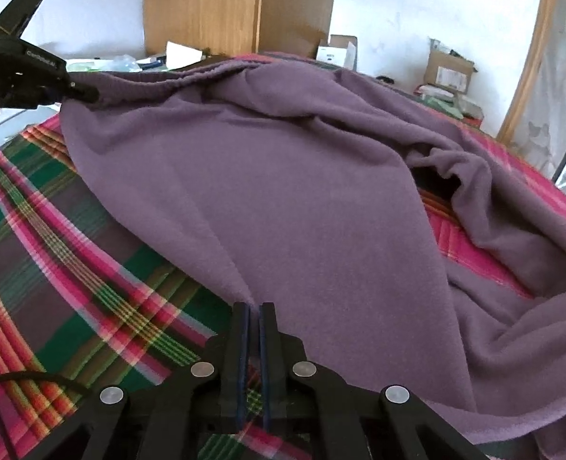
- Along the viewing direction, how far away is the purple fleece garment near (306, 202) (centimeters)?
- Approx. 19.2 centimeters.
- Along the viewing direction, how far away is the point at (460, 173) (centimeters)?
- Approx. 20.4 centimeters.
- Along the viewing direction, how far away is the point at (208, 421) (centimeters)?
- Approx. 6.1 centimeters.
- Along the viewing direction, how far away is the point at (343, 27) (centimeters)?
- Approx. 124.3 centimeters.
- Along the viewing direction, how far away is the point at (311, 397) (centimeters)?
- Approx. 6.9 centimeters.
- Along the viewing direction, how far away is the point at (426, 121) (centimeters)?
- Approx. 28.1 centimeters.
